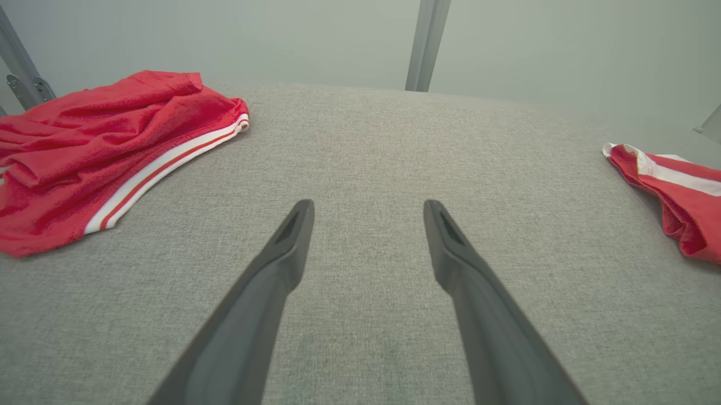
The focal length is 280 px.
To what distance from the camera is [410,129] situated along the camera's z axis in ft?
1.005

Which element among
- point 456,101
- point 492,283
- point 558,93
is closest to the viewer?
point 492,283

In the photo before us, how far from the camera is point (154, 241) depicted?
0.180m

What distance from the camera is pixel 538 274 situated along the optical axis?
0.616 feet

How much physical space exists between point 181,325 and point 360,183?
0.509ft

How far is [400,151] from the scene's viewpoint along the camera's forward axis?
0.274 meters

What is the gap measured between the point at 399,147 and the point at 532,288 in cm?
16.6

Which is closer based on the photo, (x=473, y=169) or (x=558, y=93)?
(x=473, y=169)

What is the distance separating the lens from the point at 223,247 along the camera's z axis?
0.180 m

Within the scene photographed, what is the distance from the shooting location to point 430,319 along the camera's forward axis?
16.3 centimetres

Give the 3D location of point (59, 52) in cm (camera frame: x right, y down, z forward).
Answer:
(-66.8, -32.5, 56.6)

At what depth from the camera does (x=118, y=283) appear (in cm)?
15.9

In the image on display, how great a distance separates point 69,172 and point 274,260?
7.53 inches

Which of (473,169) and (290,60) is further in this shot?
(290,60)

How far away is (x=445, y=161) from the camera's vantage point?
0.266 m

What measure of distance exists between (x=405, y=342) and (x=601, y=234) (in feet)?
0.620

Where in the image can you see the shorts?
[676, 197]

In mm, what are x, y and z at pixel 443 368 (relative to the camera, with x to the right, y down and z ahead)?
(45, 92, 146)
